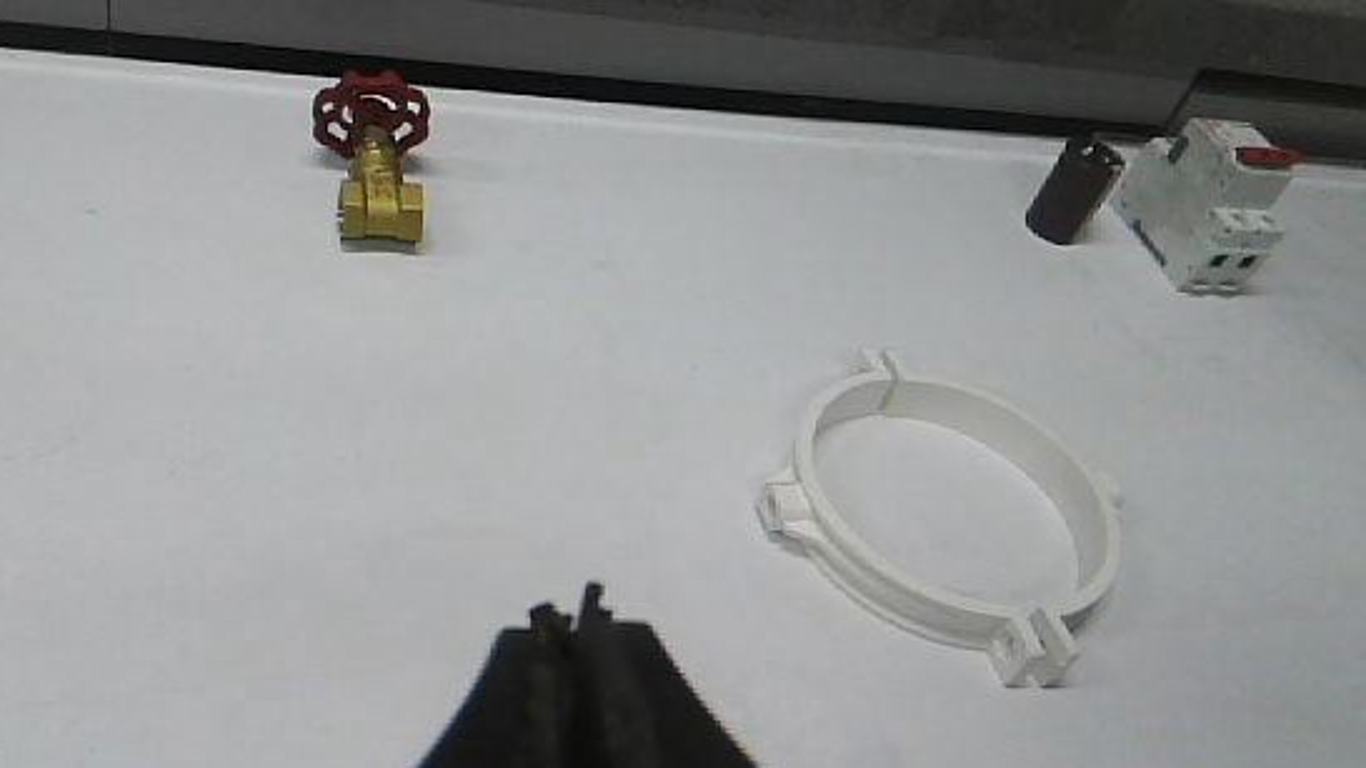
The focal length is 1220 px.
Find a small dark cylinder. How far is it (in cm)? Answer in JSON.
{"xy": [1084, 173], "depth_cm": 60.7}
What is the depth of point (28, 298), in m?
0.463
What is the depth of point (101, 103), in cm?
55.7
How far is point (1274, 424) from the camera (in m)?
0.564
